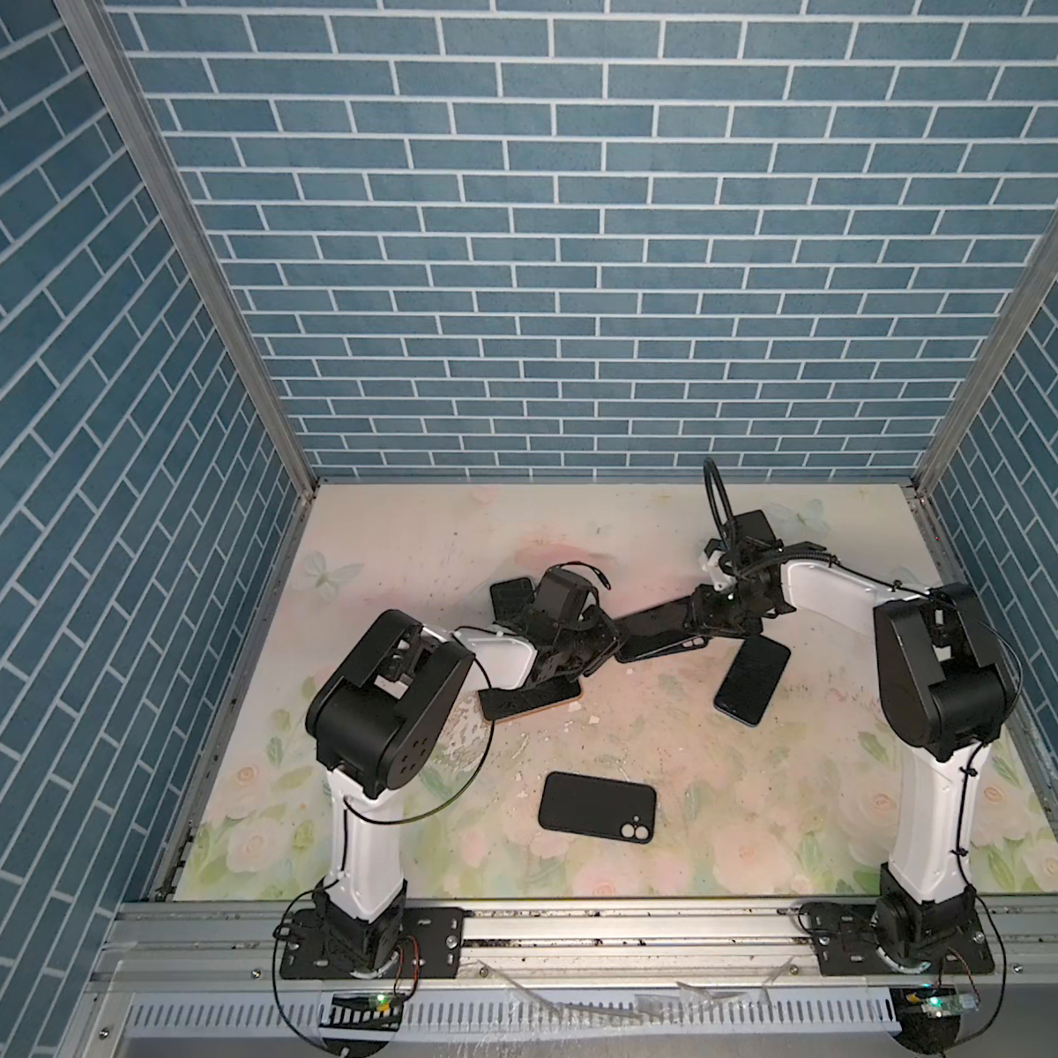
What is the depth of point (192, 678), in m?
0.922
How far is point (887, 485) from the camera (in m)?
1.254
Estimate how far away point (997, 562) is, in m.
1.063
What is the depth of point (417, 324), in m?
1.016
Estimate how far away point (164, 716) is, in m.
0.856
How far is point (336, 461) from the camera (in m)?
1.239
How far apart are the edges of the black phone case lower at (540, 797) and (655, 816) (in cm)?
15.4
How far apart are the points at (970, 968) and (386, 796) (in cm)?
66.8
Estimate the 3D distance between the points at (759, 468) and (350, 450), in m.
0.783
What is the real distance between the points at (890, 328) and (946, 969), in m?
0.876
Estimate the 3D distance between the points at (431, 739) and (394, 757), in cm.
4.5
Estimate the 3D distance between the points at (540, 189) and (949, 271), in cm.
60.7
